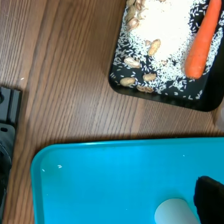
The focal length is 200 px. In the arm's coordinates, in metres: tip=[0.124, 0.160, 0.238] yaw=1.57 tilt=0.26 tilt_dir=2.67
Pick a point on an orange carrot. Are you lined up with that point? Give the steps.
Orange carrot: pixel (203, 40)
Going straight down, the gripper lands at: (81, 99)
Offset right in the image ≈ 0.186 m
Offset up in the image ≈ 0.095 m
Image right, in the arm's axes = (cos(yaw), sin(yaw)) = (cos(1.57), sin(1.57)) = (0.001, 1.000)
Image up, in the arm's axes = (-sin(yaw), cos(yaw)) = (-1.000, 0.001)
Move = offset right * image right + offset up * image up = 0.186 * (0.001, 1.000) + 0.095 * (-1.000, 0.001) = (-0.095, 0.186) m
Goal = tip + move = (0.124, 0.160) + (-0.095, 0.186) = (0.029, 0.346) m
Length of the move = sqrt((-0.095)^2 + 0.186^2) = 0.209 m
Lined up (within 0.02 m)? 0.209 >= 0.02, so no
